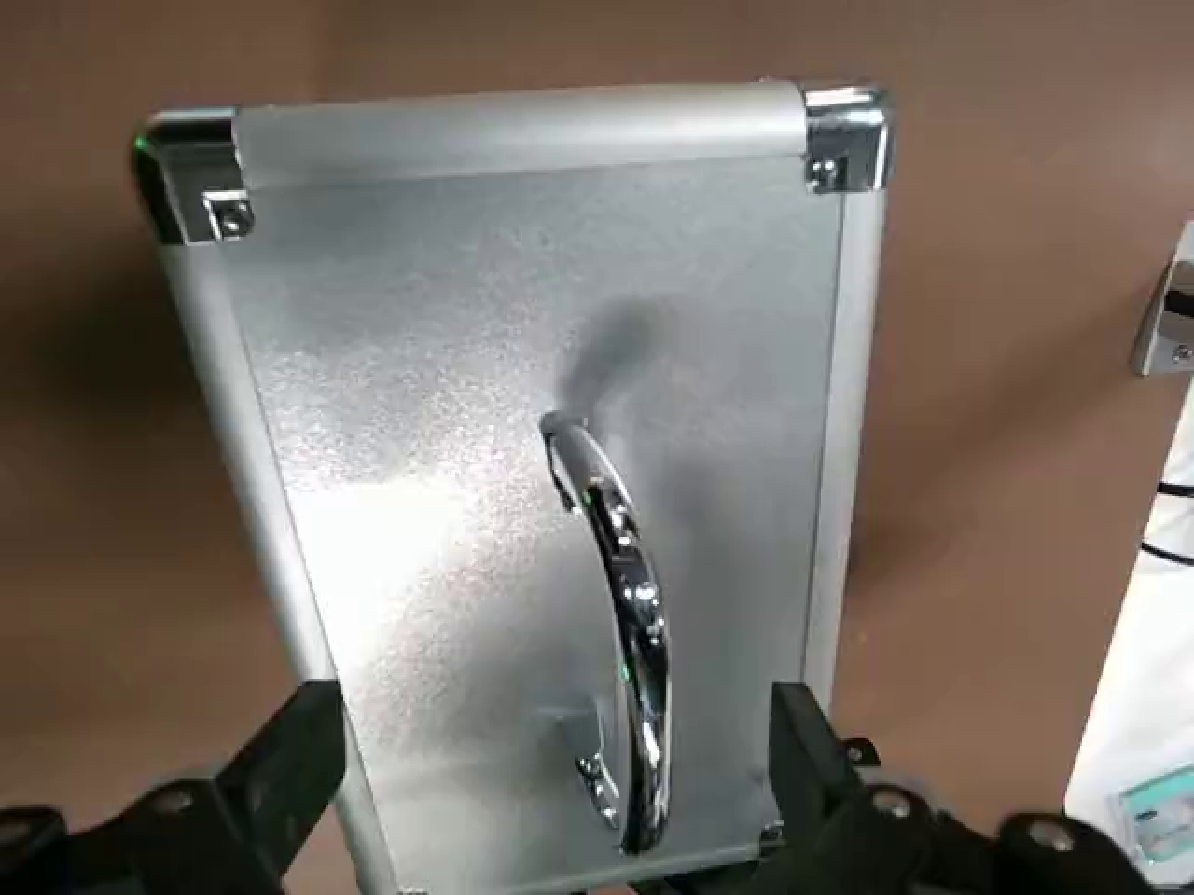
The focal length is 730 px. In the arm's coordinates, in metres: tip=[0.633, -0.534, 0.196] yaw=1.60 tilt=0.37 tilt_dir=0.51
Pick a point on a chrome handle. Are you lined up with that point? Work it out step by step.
Chrome handle: at (624, 616)
Where the gripper would land: (546, 598)
Error right in the picture ≈ 0.013 m
Error up in the picture ≈ 0.025 m (measured parallel to the ground, though from here the point appears below the landing spot)
Picture right, in the arm's axes = (cos(yaw), sin(yaw)) = (cos(1.60), sin(1.60)) = (-0.029, 1.000)
Picture up, in the arm's axes = (-sin(yaw), cos(yaw)) = (-1.000, -0.029)
Move = error right × picture right + error up × picture up = 0.013 × (-0.029, 1.000) + 0.025 × (-1.000, -0.029) = (-0.025, 0.012) m
Target = tip + move = (0.633, -0.534) + (-0.025, 0.012) = (0.608, -0.522) m
Distance to move = √((-0.025)² + 0.012²) = 0.028 m
Lined up (within 0.02 m)? 0.028 ≥ 0.02, so no
